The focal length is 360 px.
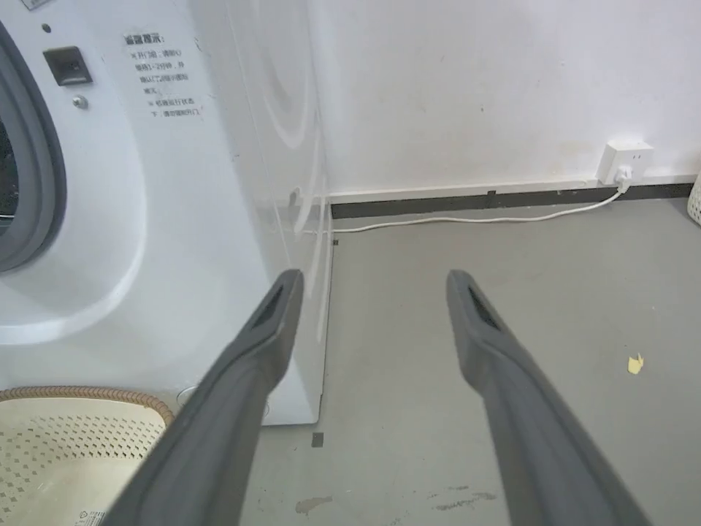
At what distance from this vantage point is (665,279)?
0.658 m

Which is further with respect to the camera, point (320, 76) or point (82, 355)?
point (320, 76)

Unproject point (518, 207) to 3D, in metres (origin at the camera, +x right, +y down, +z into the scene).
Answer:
(0.414, -0.138, 0.859)

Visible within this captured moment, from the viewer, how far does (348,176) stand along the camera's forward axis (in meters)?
0.841

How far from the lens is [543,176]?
81.7 centimetres

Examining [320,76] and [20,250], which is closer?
[20,250]

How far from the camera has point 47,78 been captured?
0.760 ft

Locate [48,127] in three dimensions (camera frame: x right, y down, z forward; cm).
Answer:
(-21.5, -9.7, 25.5)

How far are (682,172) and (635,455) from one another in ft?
2.421

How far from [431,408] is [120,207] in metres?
0.469

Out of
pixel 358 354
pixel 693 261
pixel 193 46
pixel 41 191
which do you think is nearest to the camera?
pixel 193 46

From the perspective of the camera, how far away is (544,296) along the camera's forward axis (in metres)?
0.659

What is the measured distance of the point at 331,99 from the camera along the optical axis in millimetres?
733

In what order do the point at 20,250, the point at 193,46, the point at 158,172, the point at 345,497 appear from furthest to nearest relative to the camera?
1. the point at 345,497
2. the point at 20,250
3. the point at 158,172
4. the point at 193,46

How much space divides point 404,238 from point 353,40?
0.418m

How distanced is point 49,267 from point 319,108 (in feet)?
1.778

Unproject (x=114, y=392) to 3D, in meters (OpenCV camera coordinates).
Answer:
(-0.282, 0.155, 0.433)

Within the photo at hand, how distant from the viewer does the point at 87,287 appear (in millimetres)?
352

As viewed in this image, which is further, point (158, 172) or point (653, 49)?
point (653, 49)

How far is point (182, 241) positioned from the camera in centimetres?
28.9

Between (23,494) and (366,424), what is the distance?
1.546 ft

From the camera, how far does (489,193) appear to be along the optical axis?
83.6 cm

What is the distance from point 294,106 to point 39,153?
0.275 m
